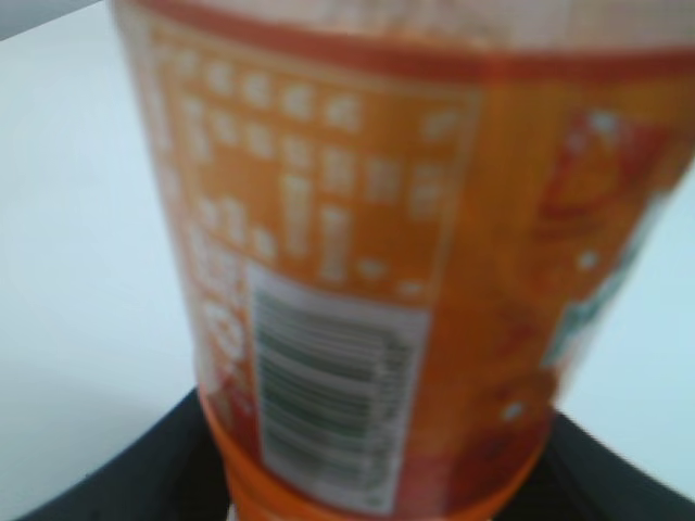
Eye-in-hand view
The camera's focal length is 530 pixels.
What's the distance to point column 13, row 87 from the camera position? 28.7 cm
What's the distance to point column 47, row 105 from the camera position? 28.1 cm
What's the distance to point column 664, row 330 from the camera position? 21.5 cm
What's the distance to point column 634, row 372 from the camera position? 19.8 cm
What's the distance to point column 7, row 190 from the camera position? 23.6 cm
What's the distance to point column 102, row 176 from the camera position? 25.2 cm
